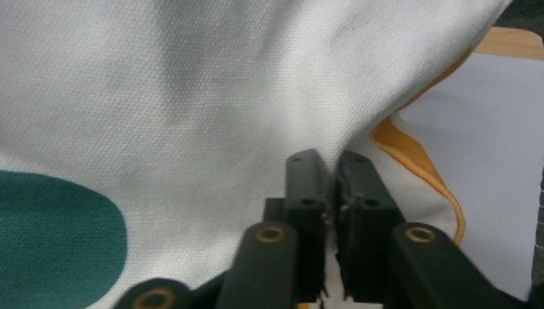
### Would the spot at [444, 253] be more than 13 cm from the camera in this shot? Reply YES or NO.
NO.

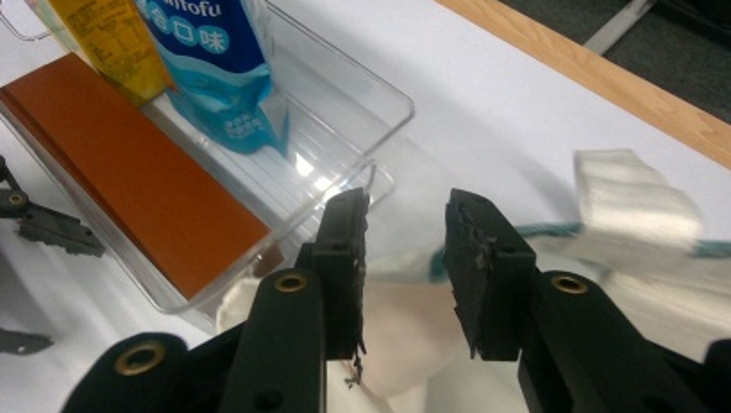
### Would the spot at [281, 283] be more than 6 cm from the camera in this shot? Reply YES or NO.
YES.

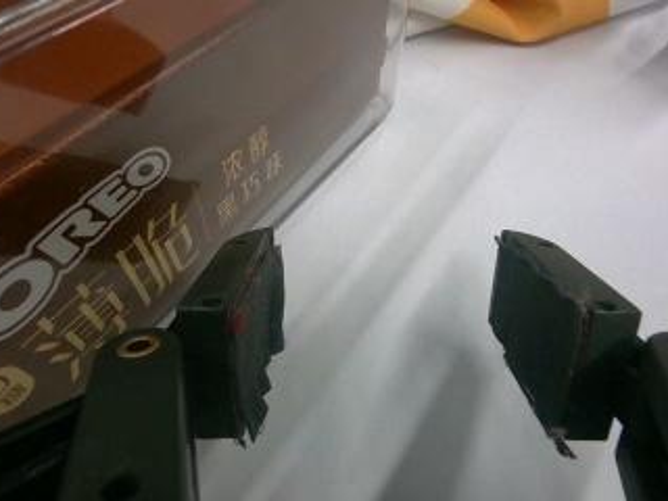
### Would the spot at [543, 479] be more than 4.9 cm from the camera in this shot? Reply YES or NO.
YES.

